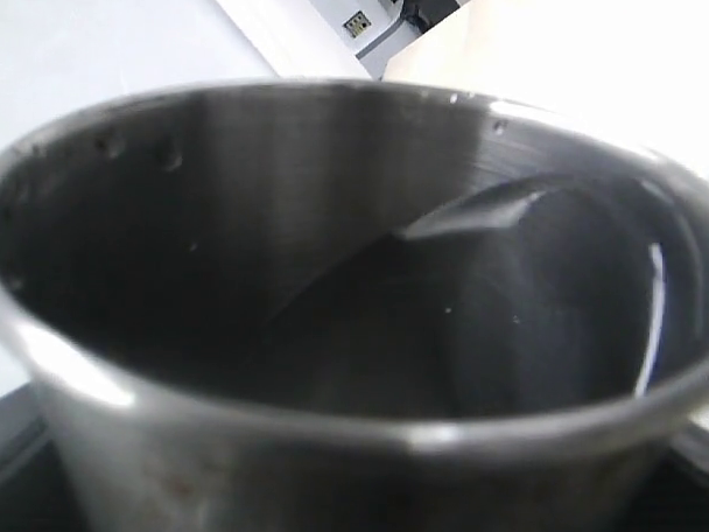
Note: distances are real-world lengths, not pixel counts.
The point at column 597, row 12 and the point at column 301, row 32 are 363 millimeters apart.
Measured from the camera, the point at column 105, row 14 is 560 millimeters away.
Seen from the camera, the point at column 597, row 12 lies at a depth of 535 millimeters.
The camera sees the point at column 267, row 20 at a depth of 696 millimeters.
